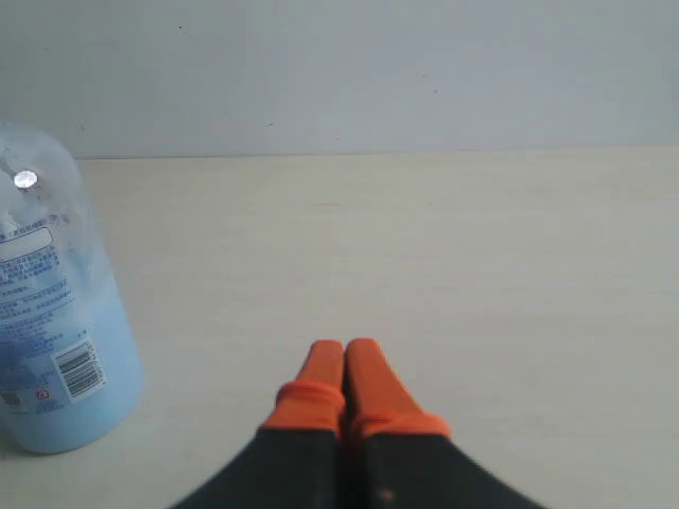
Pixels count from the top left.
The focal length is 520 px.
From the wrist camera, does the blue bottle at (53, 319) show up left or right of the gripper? left
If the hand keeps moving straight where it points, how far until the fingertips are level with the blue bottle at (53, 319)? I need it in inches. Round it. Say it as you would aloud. six inches
